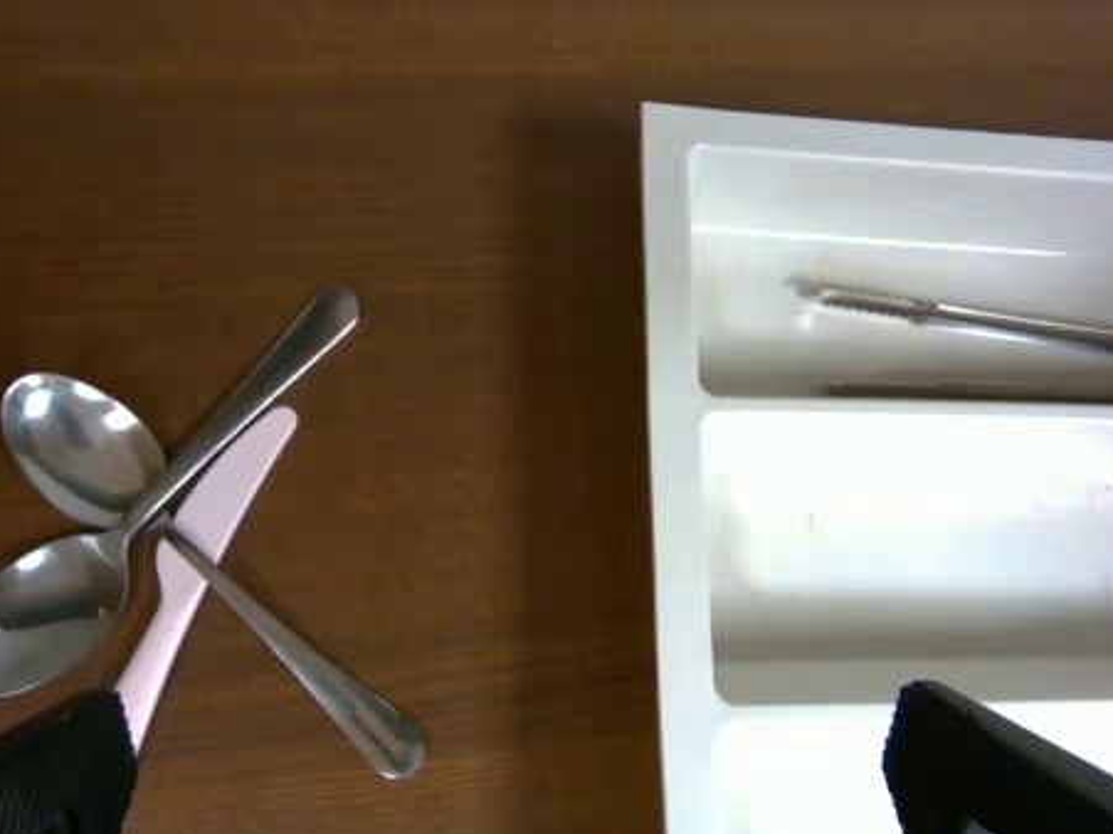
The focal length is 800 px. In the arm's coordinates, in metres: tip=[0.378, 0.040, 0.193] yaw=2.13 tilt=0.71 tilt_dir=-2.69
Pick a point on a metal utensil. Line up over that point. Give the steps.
Metal utensil: at (45, 608)
Where the gripper would land: (460, 675)
Gap right in the picture ≈ -0.142 m
Gap up in the picture ≈ 0.020 m
Picture right, in the arm's axes = (cos(yaw), sin(yaw)) = (cos(2.13), sin(2.13)) = (-0.531, 0.848)
Picture up, in the arm's axes = (-sin(yaw), cos(yaw)) = (-0.848, -0.531)
Move = gap right * picture right + gap up * picture up = -0.142 * (-0.531, 0.848) + 0.020 * (-0.848, -0.531) = (0.058, -0.131) m
Goal = tip + move = (0.378, 0.040) + (0.058, -0.131) = (0.436, -0.091) m
Distance to move = sqrt(0.058^2 + (-0.131)^2) = 0.143 m
Already lined up (within 0.02 m)? 0.143 >= 0.02, so no
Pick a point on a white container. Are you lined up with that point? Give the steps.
White container: at (1037, 553)
Where the gripper would land: (460, 675)
Gap right in the picture ≈ 0.234 m
Gap up in the picture ≈ 0.049 m
Picture right, in the arm's axes = (cos(yaw), sin(yaw)) = (cos(2.13), sin(2.13)) = (-0.531, 0.848)
Picture up, in the arm's axes = (-sin(yaw), cos(yaw)) = (-0.848, -0.531)
Move = gap right * picture right + gap up * picture up = 0.234 * (-0.531, 0.848) + 0.049 * (-0.848, -0.531) = (-0.166, 0.172) m
Goal = tip + move = (0.378, 0.040) + (-0.166, 0.172) = (0.212, 0.212) m
Distance to move = sqrt((-0.166)^2 + 0.172^2) = 0.239 m
Lined up (within 0.02 m)? 0.239 >= 0.02, so no
